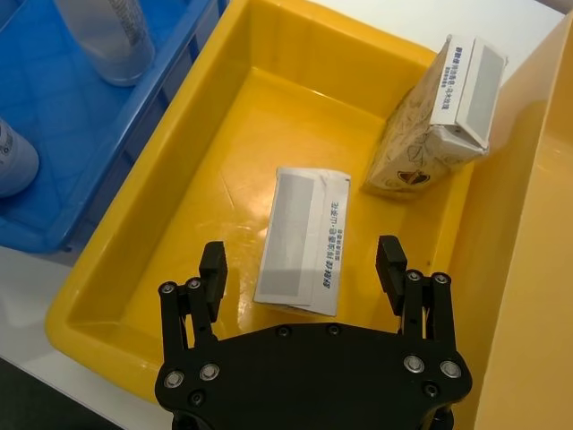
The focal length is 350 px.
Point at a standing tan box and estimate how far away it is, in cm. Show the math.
Pixel: (414, 143)
Edge pixels: (398, 196), (495, 50)
Span in the image = √((495 − 398)² + (196 − 50)²) = 175 px
True span ≈ 10.2 cm
Distance from the camera = focal length × true span ÷ span in the image = 350 × 10.2 ÷ 175 = 20.4 cm
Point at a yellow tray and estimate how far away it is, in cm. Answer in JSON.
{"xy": [153, 225], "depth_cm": 21.7}
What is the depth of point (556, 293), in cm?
26.2
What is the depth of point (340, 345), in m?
0.12
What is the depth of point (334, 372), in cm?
10.7
